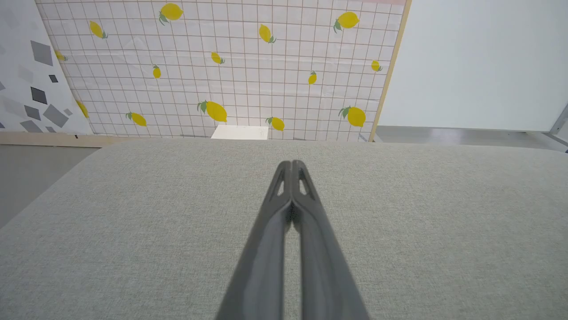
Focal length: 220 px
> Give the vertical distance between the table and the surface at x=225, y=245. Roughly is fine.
about 0 centimetres
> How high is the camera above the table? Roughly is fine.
about 21 centimetres
